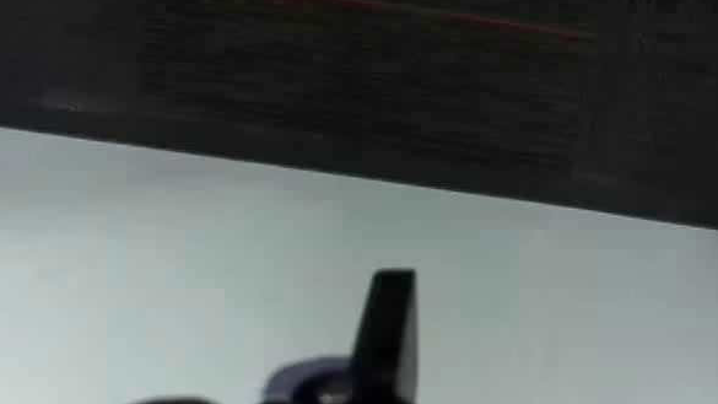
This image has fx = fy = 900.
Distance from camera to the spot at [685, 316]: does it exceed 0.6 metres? yes
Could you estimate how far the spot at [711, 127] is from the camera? Maybe 1.155 metres.
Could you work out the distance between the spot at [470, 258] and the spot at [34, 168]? Estimated: 0.542 metres.
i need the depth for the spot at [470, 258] Maybe 1.050 metres.
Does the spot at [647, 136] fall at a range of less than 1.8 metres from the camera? yes
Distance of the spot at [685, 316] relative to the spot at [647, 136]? About 0.304 metres, straight-line.
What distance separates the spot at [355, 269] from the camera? I'd estimate 1.007 metres.
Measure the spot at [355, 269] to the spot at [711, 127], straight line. It's about 0.526 metres.
